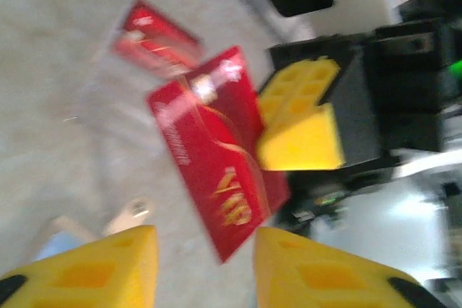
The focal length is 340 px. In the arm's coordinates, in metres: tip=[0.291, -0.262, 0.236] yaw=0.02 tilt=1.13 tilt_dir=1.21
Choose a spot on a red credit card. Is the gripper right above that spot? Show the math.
Red credit card: at (213, 170)
Where the gripper would land: (19, 290)
Offset right in the image ≈ 0.025 m
Offset up in the image ≈ 0.038 m
Image right, in the arm's axes = (cos(yaw), sin(yaw)) = (cos(0.02), sin(0.02)) = (1.000, 0.020)
Image up, in the arm's axes = (-sin(yaw), cos(yaw)) = (-0.020, 1.000)
Move = offset right × image right + offset up × image up = 0.025 × (1.000, 0.020) + 0.038 × (-0.020, 1.000) = (0.024, 0.038) m
Target = tip + move = (0.291, -0.262) + (0.024, 0.038) = (0.315, -0.224) m
Distance to move = √(0.024² + 0.038²) = 0.045 m
Lined up (within 0.02 m)? 0.045 ≥ 0.02, so no
